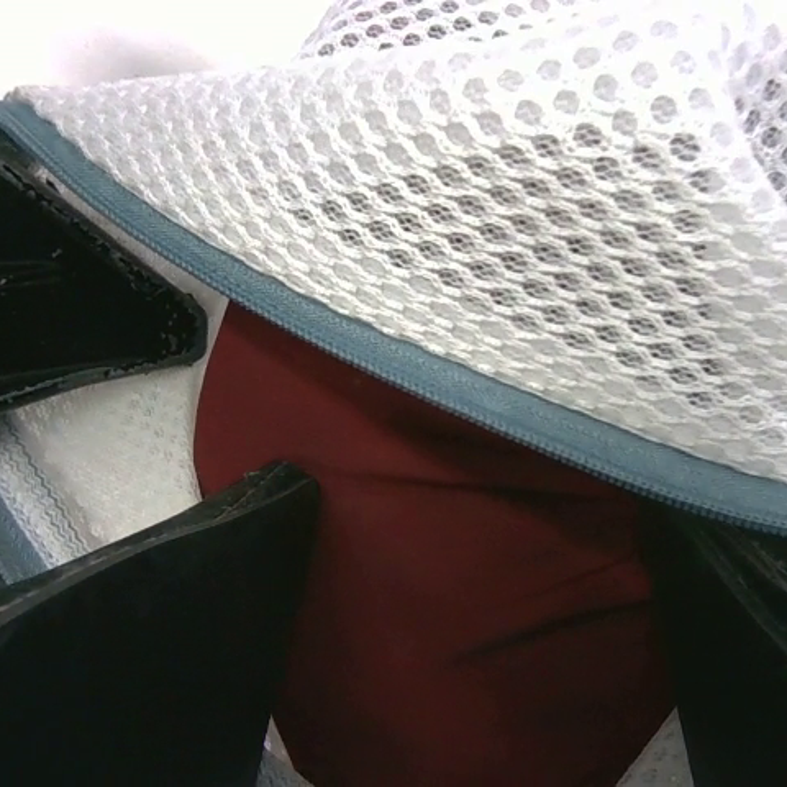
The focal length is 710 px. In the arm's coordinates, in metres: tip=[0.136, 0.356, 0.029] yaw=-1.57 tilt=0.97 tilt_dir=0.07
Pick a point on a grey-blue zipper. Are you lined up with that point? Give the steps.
Grey-blue zipper: at (748, 500)
Going straight down, the gripper lands at: (475, 479)
Gap right in the image: about 0.044 m
Gap up in the image: about -0.002 m
Image right, in the arm's axes = (cos(yaw), sin(yaw)) = (cos(-1.57), sin(-1.57)) = (0.001, -1.000)
Image up, in the arm's axes = (-sin(yaw), cos(yaw)) = (1.000, 0.001)
Move = gap right * image right + gap up * image up = 0.044 * (0.001, -1.000) + (-0.002) * (1.000, 0.001) = (-0.002, -0.044) m
Target = tip + move = (0.136, 0.356) + (-0.002, -0.044) = (0.134, 0.312) m
Distance to move = sqrt((-0.002)^2 + (-0.044)^2) = 0.044 m
Lined up (within 0.02 m)? 0.044 >= 0.02, so no
